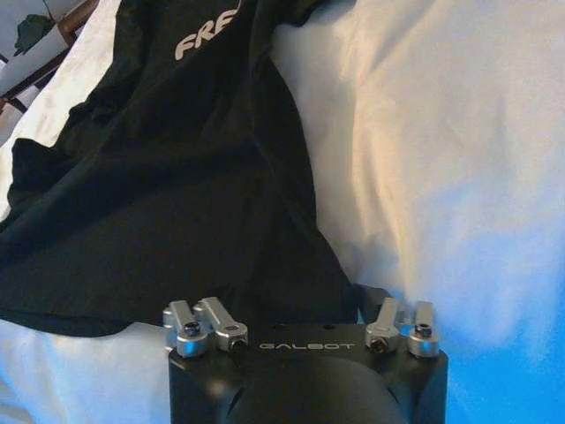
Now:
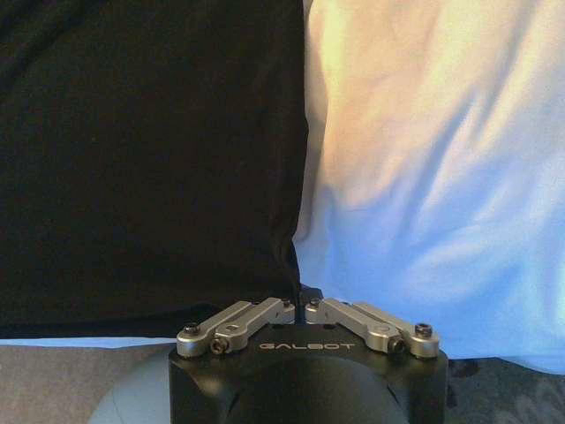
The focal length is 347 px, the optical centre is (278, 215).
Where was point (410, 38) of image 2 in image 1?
[477, 141]
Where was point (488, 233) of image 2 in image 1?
out of view
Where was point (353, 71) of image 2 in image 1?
[418, 191]
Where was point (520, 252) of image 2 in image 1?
out of view
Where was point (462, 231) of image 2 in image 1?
out of view
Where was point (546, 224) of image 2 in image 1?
out of view
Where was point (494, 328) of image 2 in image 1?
out of view
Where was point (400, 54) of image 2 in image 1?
[471, 161]
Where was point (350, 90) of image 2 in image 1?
[421, 214]
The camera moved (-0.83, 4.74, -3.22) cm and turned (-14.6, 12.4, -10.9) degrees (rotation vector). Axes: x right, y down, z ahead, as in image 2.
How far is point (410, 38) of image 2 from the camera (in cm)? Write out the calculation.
In image 1: (477, 141)
Lens distortion: small
Corrected for the turn = (477, 141) rotated by (14.6, -12.4, 10.9) degrees = (415, 87)
Parallax in y = 87 - 38 = 49 px
Pixels from centre = 87 - 215 = -128 px
Depth = (focal length × move down - pixels from centre × move ahead) / parallax = (347 × 4.74 - (-128) × (-3.22)) / 49 = (1644.78 - 412.16) / 49 = 1232.62 / 49 = 25.2 cm
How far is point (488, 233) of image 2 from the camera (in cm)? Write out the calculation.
In image 1: out of view, so can't triangulate
Estimated depth ≈ 25.1 cm
